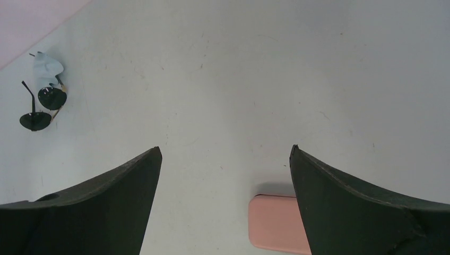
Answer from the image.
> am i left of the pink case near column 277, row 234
yes
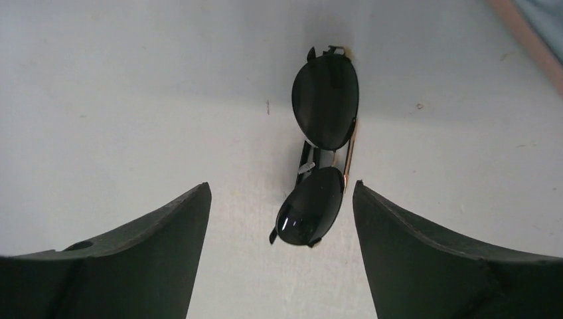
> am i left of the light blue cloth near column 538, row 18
yes
